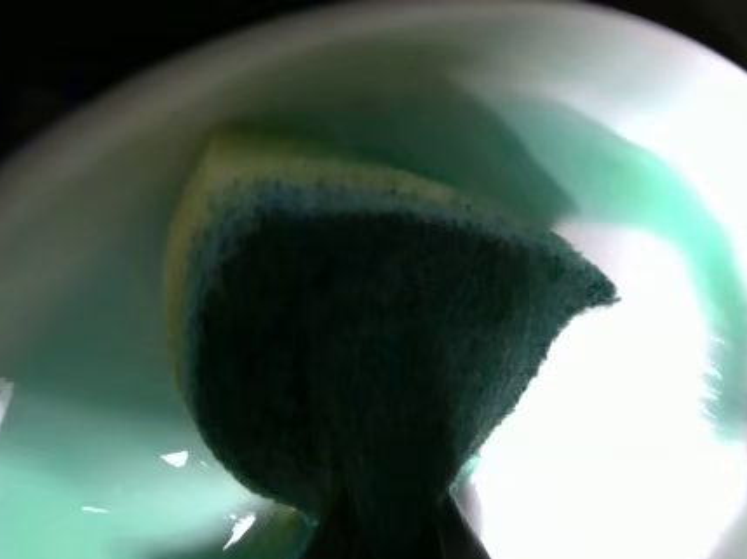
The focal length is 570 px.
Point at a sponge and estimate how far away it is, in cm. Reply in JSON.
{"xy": [373, 303], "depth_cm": 8.7}
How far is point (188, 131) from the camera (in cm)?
8.2
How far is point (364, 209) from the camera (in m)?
0.085
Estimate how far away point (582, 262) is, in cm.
10.7
